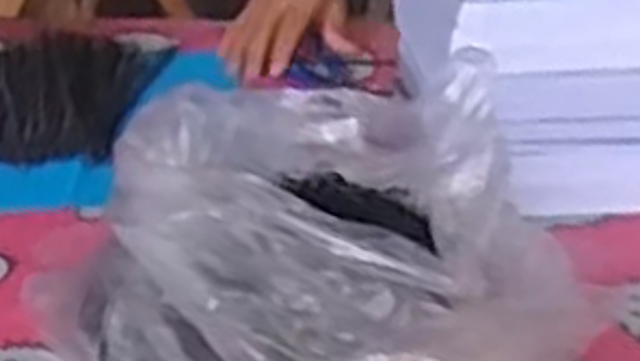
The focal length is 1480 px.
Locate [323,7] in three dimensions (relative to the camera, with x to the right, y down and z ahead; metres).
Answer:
(0.003, -0.155, 1.324)

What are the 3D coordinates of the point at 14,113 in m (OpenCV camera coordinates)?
(-0.243, -0.053, 1.175)

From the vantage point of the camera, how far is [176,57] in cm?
132.9

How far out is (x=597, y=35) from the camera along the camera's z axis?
980 mm

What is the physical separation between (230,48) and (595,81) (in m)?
0.423

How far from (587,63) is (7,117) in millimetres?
465

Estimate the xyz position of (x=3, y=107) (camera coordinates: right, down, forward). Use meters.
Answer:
(-0.255, -0.059, 1.189)

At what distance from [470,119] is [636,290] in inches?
8.30

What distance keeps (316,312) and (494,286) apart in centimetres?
10.0

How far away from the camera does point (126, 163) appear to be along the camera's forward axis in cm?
85.9

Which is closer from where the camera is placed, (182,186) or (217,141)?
(182,186)

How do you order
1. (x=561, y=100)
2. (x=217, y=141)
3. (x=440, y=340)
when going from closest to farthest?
(x=440, y=340)
(x=217, y=141)
(x=561, y=100)

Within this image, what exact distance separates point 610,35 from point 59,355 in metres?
0.414

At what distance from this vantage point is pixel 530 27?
973 millimetres

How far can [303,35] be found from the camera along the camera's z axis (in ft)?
4.297

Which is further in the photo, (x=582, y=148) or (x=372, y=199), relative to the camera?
(x=582, y=148)

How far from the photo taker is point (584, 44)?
98.2 cm

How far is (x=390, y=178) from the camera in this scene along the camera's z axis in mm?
953

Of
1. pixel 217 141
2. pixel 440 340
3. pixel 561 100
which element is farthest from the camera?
pixel 561 100

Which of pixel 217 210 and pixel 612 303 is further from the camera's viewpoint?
pixel 612 303

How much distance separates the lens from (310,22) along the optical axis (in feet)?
4.322

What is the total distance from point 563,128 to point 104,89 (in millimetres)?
396

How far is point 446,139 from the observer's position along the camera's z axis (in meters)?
0.828
